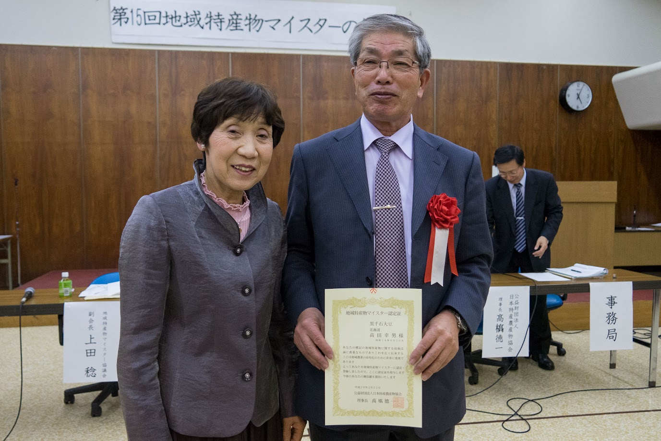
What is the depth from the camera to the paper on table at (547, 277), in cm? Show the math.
Edges: (518, 273), (569, 279)
Physical size across the view ≈ 35.1 cm
Apparent size = √((569 − 518)² + (279 − 273)²) = 51 px
Focal length ≈ 510 px
Depth = focal length × physical size / apparent size = 510 × 35.1 / 51 = 351.0 cm
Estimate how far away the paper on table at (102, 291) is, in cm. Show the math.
Edges: (78, 295), (120, 292)
Physical size across the view ≈ 23.8 cm
Apparent size = √((120 − 78)² + (295 − 292)²) = 42 px
Depth = focal length × physical size / apparent size = 510 × 23.8 / 42 = 289.0 cm
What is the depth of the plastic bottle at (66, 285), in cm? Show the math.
Edges: (66, 271), (66, 296)
Physical size across the view ≈ 14.4 cm
Apparent size = 296 − 271 = 25 px
Depth = focal length × physical size / apparent size = 510 × 14.4 / 25 = 293.8 cm
